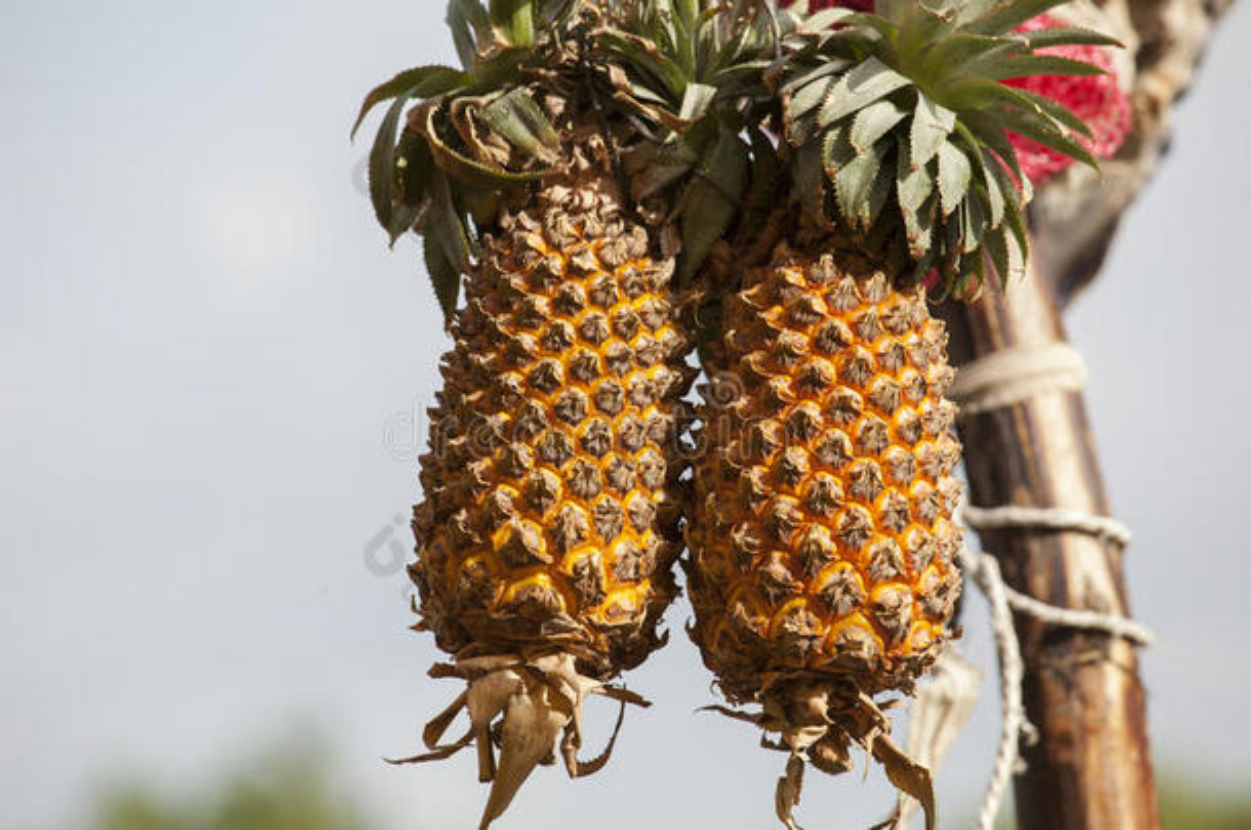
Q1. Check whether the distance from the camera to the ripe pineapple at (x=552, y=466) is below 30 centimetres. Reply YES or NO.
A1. NO.

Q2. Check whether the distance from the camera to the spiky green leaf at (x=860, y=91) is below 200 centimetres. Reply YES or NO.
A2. YES.

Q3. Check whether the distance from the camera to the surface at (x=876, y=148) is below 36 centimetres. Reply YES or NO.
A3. NO.

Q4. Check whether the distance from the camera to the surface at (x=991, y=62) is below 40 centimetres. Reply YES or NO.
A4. NO.

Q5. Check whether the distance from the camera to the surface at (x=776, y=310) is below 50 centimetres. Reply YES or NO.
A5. NO.

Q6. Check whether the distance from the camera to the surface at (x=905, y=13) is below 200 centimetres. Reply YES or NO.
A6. YES.

